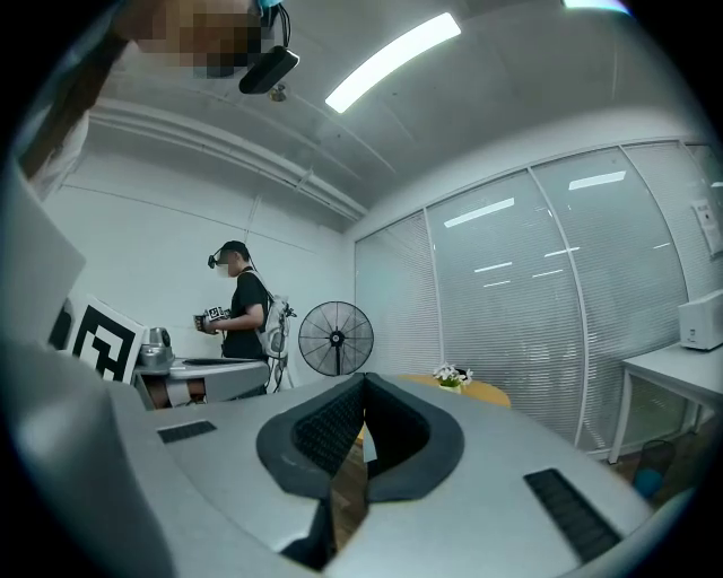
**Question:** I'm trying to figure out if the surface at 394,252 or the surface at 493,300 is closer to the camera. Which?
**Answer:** surface at 493,300

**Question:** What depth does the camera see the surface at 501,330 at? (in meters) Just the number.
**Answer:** 1.05

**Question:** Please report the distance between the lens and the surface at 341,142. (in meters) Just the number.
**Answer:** 2.01

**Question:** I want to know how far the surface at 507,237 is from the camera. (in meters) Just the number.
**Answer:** 1.12

